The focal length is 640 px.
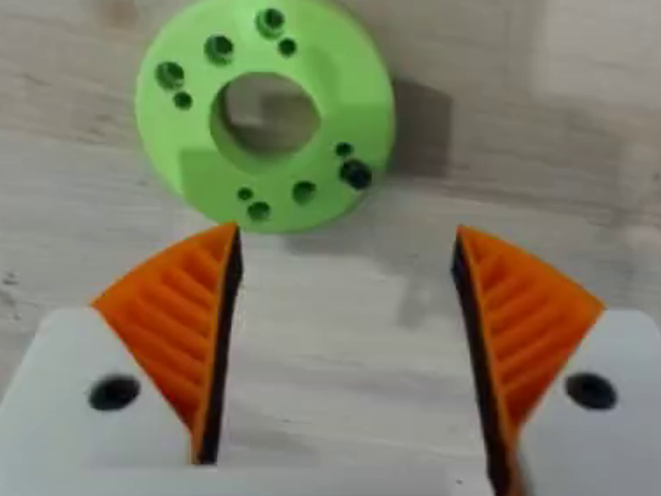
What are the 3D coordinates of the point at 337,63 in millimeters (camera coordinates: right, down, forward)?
(2, -48, 165)

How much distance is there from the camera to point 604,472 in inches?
3.97

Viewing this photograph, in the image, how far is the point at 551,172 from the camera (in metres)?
0.206

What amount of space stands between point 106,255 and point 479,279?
0.145 m

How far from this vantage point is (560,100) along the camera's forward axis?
19.1 centimetres

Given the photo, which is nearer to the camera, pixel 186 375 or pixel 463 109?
pixel 186 375

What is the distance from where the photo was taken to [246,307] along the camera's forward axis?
0.245 metres

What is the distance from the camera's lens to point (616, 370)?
0.118 m

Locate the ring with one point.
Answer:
(265,102)

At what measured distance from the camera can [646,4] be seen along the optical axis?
0.564 feet

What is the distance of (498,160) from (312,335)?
0.100m

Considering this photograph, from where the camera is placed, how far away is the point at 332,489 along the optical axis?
0.314 feet

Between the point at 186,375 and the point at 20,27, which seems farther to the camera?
the point at 20,27

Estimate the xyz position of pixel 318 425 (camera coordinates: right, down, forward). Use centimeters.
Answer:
(-0.5, 7.9, 28.8)

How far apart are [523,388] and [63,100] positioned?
0.161 m

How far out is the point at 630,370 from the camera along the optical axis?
11.8 cm

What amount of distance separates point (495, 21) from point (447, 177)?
2.02 inches
